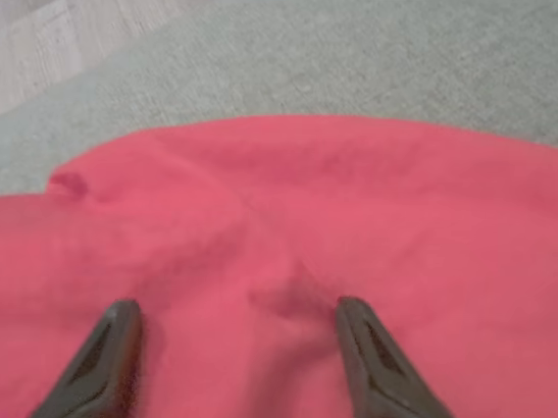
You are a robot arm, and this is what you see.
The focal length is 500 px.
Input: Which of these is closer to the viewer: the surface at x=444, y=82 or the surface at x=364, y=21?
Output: The surface at x=444, y=82.
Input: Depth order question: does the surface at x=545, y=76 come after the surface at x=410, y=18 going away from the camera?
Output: No.
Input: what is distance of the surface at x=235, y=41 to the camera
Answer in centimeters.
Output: 23.6 cm.
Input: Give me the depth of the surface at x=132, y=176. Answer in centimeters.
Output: 14.2 cm.
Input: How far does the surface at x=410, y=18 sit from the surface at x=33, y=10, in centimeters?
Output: 98.0 cm.
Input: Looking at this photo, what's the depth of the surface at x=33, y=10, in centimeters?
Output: 98.0 cm.
